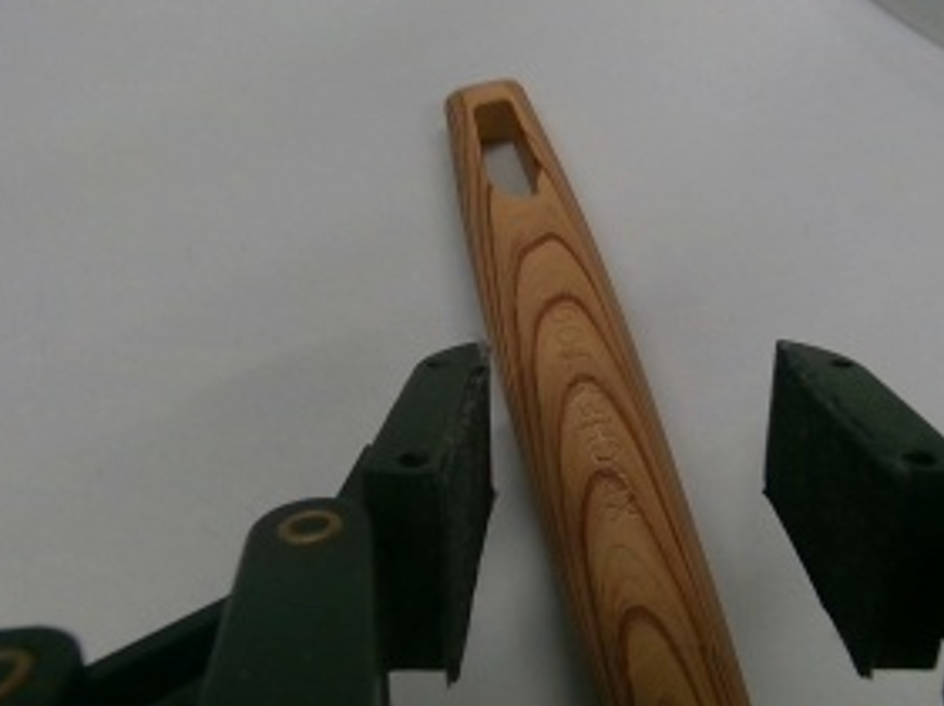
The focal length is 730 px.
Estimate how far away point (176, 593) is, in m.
0.117
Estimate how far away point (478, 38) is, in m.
0.155
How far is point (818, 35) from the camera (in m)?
0.160
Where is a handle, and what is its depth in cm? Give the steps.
Pixel: (592, 445)
Edges: (521, 452), (652, 409)
Size in the image = √((652 − 521)² + (452 − 409)²) = 138 px
Physical size ≈ 2.1 cm
Depth = focal length × physical size ÷ size in the image = 730 × 2.1 ÷ 138 = 11.1 cm
